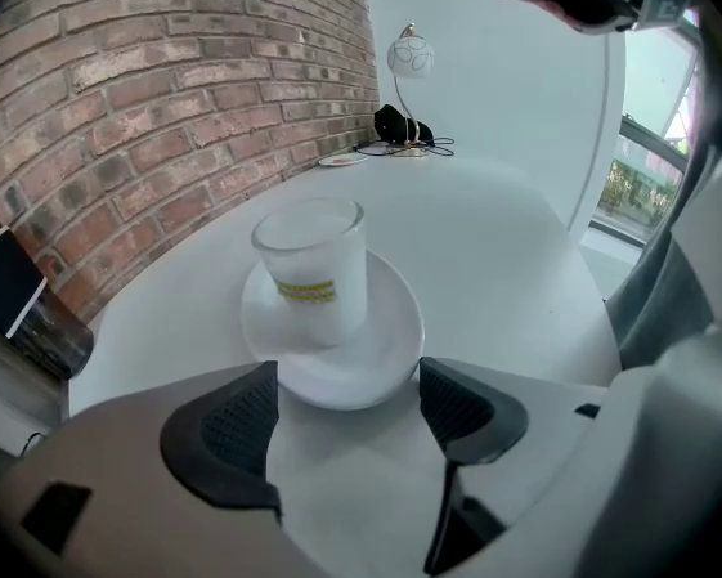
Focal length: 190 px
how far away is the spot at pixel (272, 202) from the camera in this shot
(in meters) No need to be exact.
0.34 meters.

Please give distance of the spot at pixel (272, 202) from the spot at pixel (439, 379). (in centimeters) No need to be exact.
Just about 40 centimeters.

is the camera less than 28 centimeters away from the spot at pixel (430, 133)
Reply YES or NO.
NO.

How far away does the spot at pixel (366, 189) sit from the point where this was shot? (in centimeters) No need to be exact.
About 34 centimeters from the camera.

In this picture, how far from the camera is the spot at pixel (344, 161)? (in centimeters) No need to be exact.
It's about 50 centimeters away.

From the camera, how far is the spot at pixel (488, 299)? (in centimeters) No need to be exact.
The camera is 15 centimeters from the spot at pixel (488, 299).

